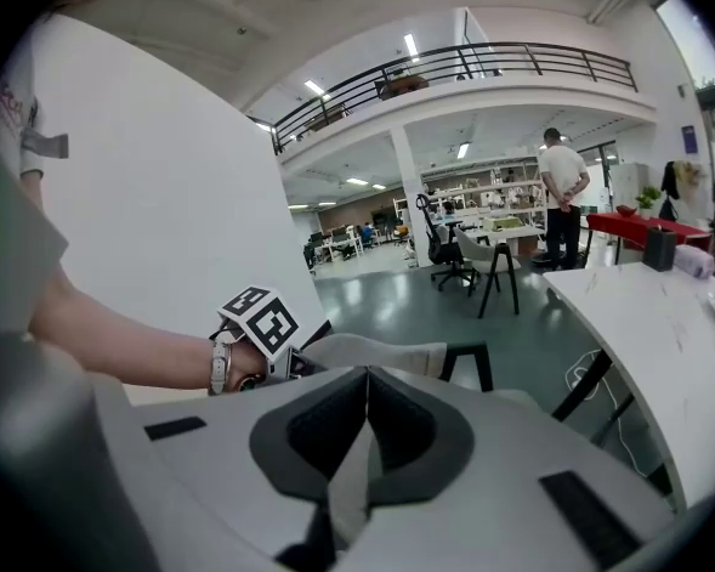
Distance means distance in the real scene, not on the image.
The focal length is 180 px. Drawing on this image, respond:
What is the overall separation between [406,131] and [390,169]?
2329 millimetres

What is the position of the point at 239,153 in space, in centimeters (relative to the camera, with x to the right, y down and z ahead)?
(-85.7, -93.1, 100.5)

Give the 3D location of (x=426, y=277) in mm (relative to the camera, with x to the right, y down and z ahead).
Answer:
(995, -118, 2523)

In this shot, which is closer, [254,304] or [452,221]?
[254,304]

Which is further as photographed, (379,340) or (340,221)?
(340,221)

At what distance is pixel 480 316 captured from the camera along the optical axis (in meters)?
1.35

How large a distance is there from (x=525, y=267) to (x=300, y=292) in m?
2.72

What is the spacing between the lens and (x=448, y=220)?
2529 millimetres

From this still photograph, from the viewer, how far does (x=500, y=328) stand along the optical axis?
1166mm

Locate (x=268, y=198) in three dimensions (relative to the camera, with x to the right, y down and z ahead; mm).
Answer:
(-706, -681, 1283)

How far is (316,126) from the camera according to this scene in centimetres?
271.0

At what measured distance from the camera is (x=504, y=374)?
0.83 metres

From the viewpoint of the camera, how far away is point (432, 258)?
1963 mm

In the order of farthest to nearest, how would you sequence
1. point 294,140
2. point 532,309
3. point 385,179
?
1. point 385,179
2. point 294,140
3. point 532,309

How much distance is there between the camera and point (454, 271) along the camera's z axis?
2.00 metres

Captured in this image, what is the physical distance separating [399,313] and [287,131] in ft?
13.68

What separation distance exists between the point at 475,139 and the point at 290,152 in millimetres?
3766

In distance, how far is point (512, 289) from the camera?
46.10 inches

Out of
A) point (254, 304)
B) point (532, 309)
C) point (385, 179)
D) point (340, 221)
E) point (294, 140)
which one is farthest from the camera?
point (340, 221)

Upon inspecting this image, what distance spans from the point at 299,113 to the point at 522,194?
4354 millimetres

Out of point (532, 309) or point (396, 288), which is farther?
point (396, 288)

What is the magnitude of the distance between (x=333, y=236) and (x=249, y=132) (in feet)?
14.50

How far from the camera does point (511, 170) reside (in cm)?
188.3
